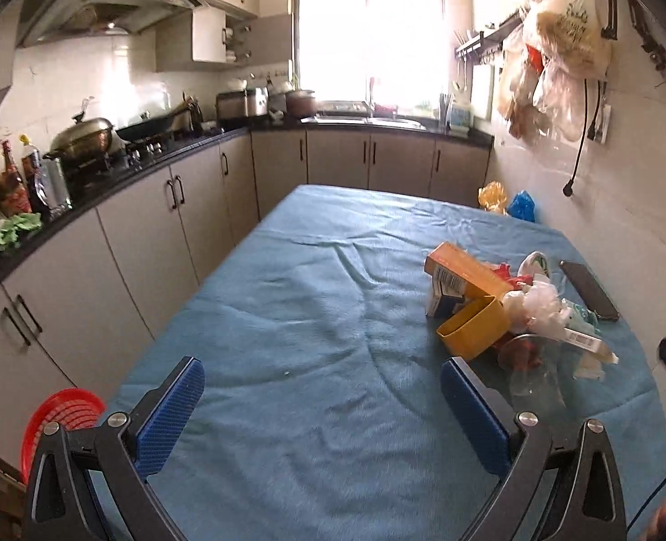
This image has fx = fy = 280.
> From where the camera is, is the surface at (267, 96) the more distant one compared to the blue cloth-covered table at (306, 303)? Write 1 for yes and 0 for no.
1
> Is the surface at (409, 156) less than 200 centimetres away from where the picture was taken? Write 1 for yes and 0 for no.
1
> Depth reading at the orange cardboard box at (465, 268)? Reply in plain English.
The orange cardboard box at (465, 268) sits about 28.8 centimetres away.
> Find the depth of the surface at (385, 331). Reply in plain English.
Depth: 28.8 centimetres.
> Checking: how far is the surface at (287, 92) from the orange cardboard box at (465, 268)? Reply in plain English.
192.0 centimetres
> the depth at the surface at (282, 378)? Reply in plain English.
Estimated at 23.5 centimetres.
